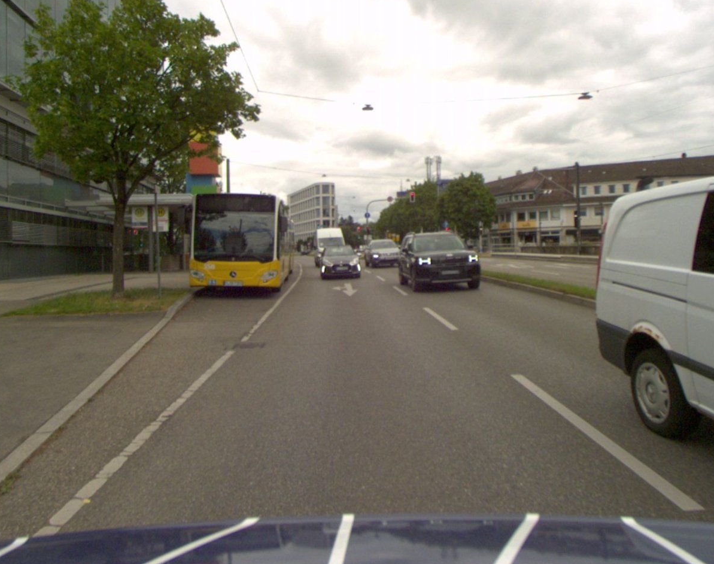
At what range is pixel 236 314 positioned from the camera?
13.0 m

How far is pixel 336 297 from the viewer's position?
54.0 ft

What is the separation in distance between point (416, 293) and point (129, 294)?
8213 millimetres

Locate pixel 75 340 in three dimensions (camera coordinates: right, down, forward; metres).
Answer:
(-4.79, 0.97, 9.25)

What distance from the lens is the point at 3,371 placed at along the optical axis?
7159 mm

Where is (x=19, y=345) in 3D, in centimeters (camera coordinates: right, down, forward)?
(-542, 100, 874)

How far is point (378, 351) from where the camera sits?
337 inches

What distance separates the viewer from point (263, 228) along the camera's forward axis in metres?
17.0

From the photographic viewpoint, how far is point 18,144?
67.7 feet

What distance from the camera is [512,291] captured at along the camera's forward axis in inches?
605

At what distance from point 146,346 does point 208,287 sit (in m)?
6.30

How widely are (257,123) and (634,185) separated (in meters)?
69.6

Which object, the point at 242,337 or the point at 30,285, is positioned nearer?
the point at 242,337

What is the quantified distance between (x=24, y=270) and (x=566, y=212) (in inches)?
2719

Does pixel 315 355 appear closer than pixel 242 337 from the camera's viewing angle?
Yes

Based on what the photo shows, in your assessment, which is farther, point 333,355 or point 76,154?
point 76,154

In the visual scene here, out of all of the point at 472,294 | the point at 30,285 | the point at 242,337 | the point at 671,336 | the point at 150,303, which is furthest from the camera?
the point at 30,285

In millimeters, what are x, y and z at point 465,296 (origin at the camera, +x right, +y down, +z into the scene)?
(3075, 369, 15592)

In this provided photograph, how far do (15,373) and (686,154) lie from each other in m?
84.9

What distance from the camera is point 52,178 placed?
23.8m

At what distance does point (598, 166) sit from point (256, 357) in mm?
79977

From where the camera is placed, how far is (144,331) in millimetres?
10289

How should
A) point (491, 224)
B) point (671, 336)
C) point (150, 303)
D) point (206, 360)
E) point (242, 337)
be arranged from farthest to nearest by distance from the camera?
point (491, 224), point (150, 303), point (242, 337), point (206, 360), point (671, 336)
